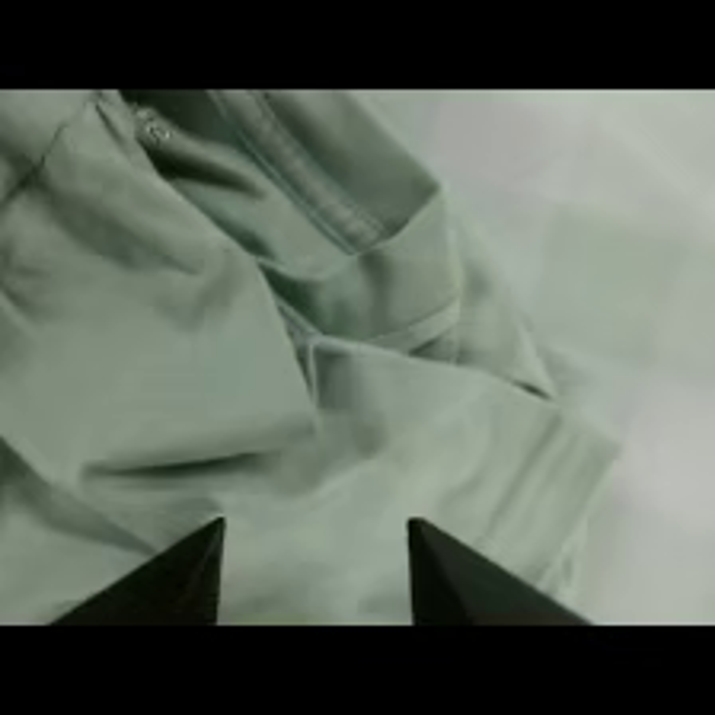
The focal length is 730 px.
- How far does the camera sit from the spot at (614,304)? Answer in a sentence.
- That's 8.7 inches.
- What's the distance from my viewpoint to the spot at (643,343)? Tell me briefly.
- 8.8 inches or so.
- The spot at (422,582) vs the spot at (477,164): is the first one nearer the camera? Reply YES or NO.
- YES
- How far does the spot at (598,282) lie from the point of view of this shot? Tell me briefly.
- Somewhere near 8.6 inches.
- From where this photo was taken, how far away is the spot at (697,256)? Answer in a sentence.
- It's about 8.6 inches away.
- So how far is the spot at (614,304) from the spot at (697,256)? Answer in a sentence.
- It comes to 1.1 inches.
